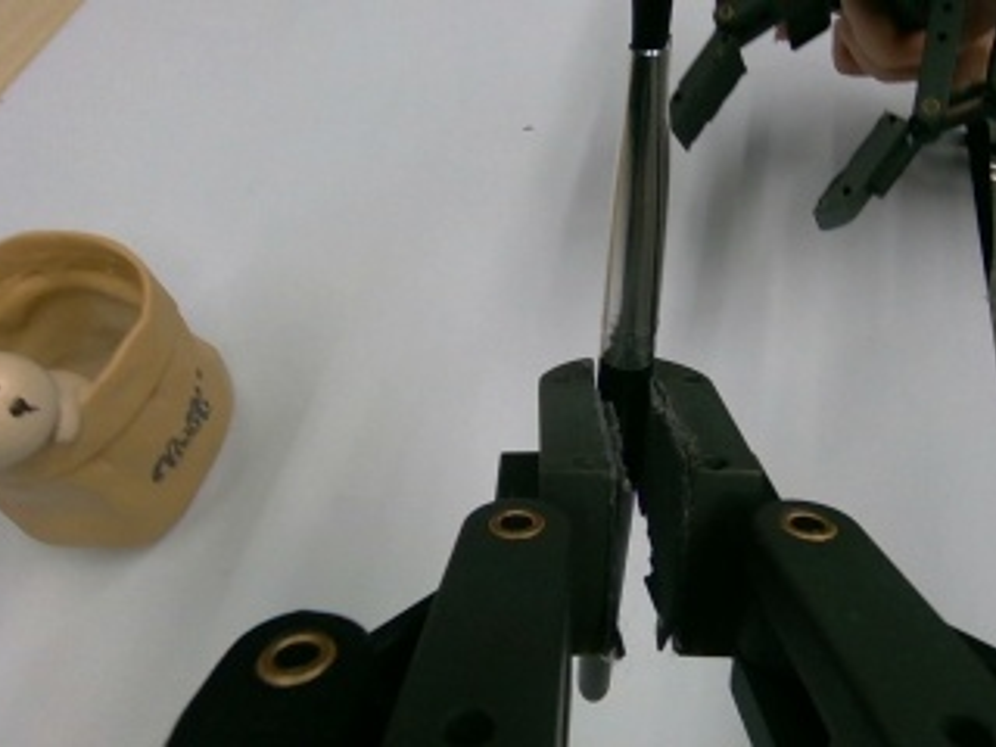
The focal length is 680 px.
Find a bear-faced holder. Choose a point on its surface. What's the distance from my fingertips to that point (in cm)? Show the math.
Where the fingertips would meet: at (618, 418), depth ≈ 11.4 cm
Bear-faced holder: at (66, 403), depth ≈ 18.1 cm
Ahead = object depth - fingertip depth = 18.1 - 11.4 = 6.7 cm
Right of the fingertips ≈ -14.3 cm
Down from the fingertips ≈ 0.0 cm
Straight-line distance = √(ahead² + right² + down²) = √(6.7² + (-14.3)² + 0.0²) = 15.8 cm
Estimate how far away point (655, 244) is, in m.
0.096
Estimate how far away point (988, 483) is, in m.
0.282
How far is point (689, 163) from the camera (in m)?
0.352
